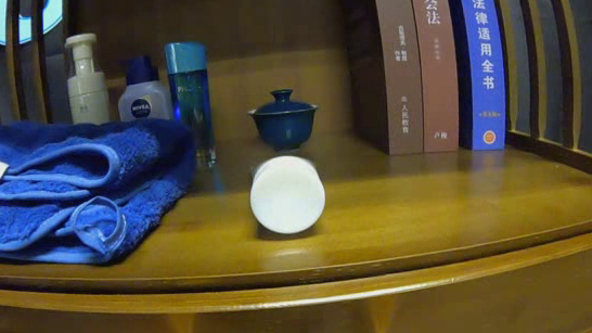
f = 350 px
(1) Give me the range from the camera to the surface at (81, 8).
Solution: about 42.5 cm
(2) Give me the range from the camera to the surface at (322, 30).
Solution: about 45.5 cm
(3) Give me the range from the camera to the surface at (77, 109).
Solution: about 33.5 cm
